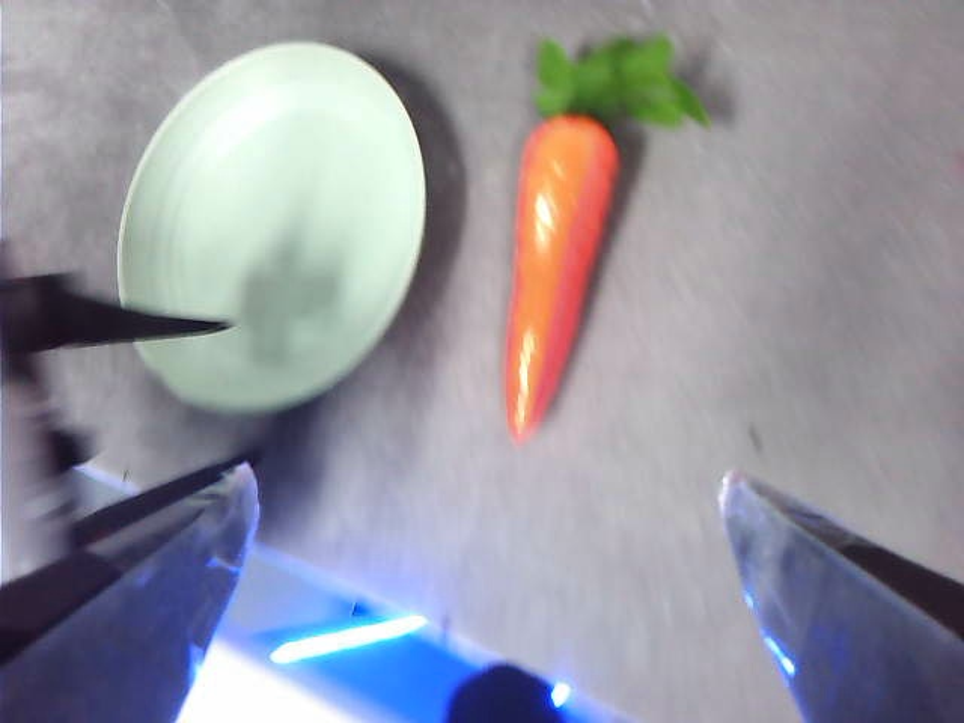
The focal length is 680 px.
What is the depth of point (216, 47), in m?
0.428
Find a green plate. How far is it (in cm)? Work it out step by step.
Pixel: (271, 211)
Edge pixels: (271, 45), (271, 410)
Apparent size = 410 - 45 = 365 px
Actual size ≈ 20.3 cm
Distance = focal length * actual size / apparent size = 680 * 20.3 / 365 = 37.8 cm
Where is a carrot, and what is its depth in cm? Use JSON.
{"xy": [553, 256], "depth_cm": 29.4}
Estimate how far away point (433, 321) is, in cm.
34.6
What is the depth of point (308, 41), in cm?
40.3
